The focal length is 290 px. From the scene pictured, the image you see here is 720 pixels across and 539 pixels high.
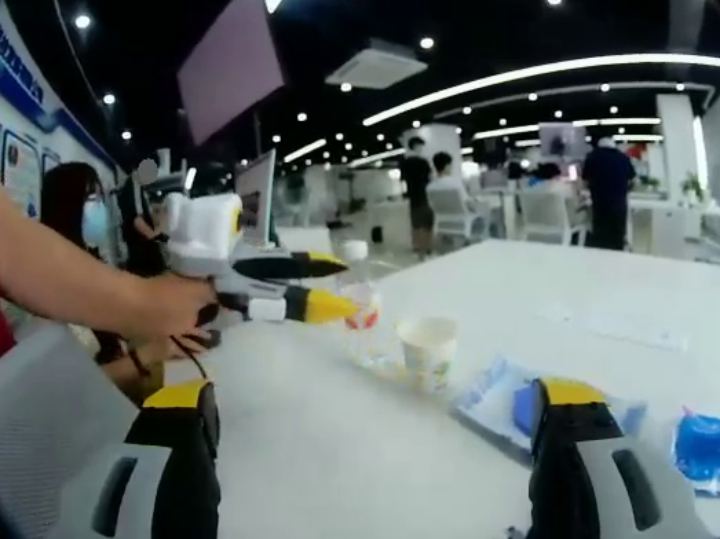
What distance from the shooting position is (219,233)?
0.228 meters

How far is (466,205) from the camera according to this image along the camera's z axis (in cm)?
273.6

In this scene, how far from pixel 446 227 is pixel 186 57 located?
9.122 ft

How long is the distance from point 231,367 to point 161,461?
0.716 ft

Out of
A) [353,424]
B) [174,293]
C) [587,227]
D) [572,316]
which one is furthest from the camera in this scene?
[587,227]

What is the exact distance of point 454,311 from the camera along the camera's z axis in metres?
0.538

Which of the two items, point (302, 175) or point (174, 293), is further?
point (302, 175)

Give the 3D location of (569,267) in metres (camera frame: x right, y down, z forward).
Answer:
(0.573, 0.000, 0.655)

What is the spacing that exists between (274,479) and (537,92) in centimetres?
559.6

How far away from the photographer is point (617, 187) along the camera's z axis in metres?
1.641

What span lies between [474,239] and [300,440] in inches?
114.90

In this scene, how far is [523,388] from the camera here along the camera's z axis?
0.276 metres

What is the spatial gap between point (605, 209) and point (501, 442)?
102.54 inches

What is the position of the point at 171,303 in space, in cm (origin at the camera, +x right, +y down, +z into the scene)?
(-17.1, 3.2, 22.4)

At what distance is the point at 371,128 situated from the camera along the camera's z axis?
4837 millimetres

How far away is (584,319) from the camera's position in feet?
1.290

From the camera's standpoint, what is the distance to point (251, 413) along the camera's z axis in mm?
318

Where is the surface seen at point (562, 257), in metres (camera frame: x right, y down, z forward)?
(0.622, -0.031, 0.745)

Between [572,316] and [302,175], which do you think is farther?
[302,175]

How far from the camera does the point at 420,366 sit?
305mm

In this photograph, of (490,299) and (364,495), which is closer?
(364,495)

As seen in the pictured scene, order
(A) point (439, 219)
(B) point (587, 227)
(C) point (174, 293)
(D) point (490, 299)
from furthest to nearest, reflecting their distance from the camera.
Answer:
(A) point (439, 219), (B) point (587, 227), (D) point (490, 299), (C) point (174, 293)

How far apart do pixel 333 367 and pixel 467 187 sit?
2.864 meters
